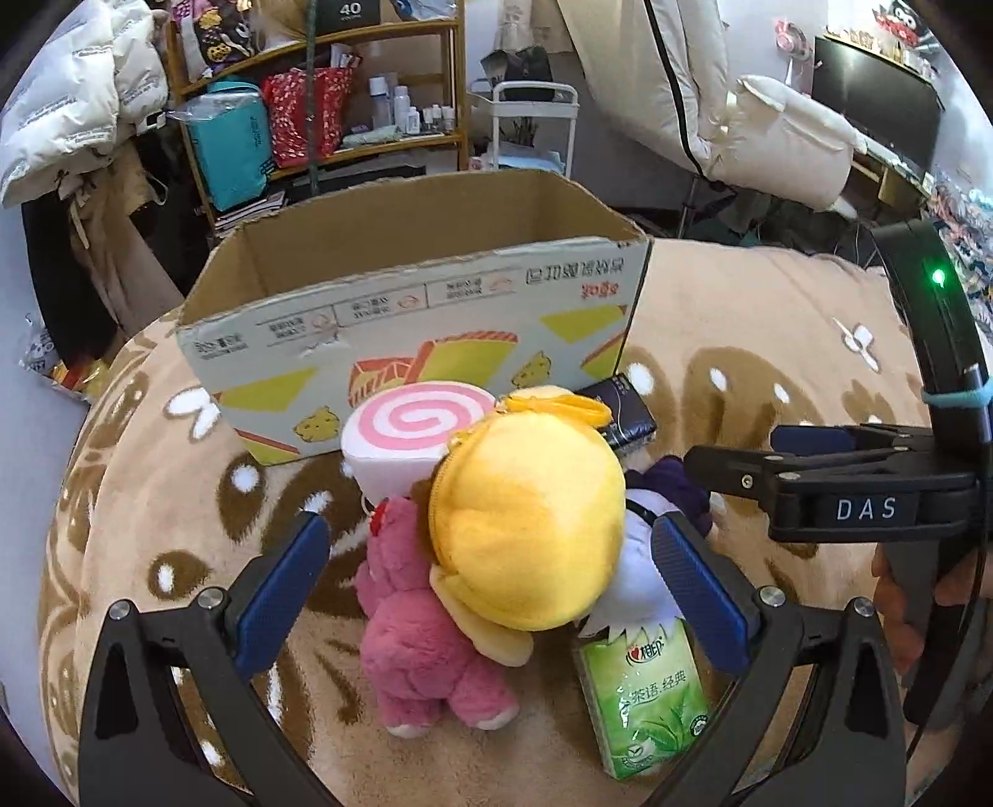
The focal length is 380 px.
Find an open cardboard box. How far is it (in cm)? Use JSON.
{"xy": [410, 323], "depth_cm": 16.9}
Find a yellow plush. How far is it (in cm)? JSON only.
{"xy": [528, 522], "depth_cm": 12.7}
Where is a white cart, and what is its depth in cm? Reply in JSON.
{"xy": [536, 108], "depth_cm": 62.8}
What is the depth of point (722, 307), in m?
0.336
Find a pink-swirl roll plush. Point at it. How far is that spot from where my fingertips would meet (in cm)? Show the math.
Where the fingertips would meet: pixel (490, 504), depth: about 13.1 cm
Pink-swirl roll plush: pixel (404, 435), depth: about 16.9 cm
Forward = object depth - fingertip depth = 16.9 - 13.1 = 3.8 cm
Right of the fingertips: about -3.9 cm
Down from the fingertips: about -2.1 cm
Distance = sqrt(forward^2 + right^2 + down^2) = sqrt(3.8^2 + (-3.9)^2 + (-2.1)^2) = 5.8 cm
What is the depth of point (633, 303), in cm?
20.8
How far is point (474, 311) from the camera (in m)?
0.177
